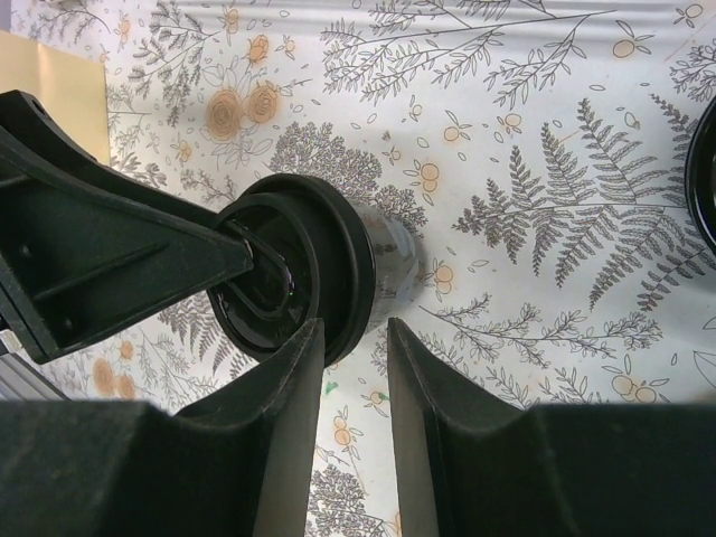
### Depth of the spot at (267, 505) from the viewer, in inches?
2.5

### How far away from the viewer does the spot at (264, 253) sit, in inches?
7.3

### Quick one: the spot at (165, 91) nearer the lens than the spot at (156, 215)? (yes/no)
No

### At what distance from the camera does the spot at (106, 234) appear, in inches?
6.7

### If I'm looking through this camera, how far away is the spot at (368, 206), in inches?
11.0

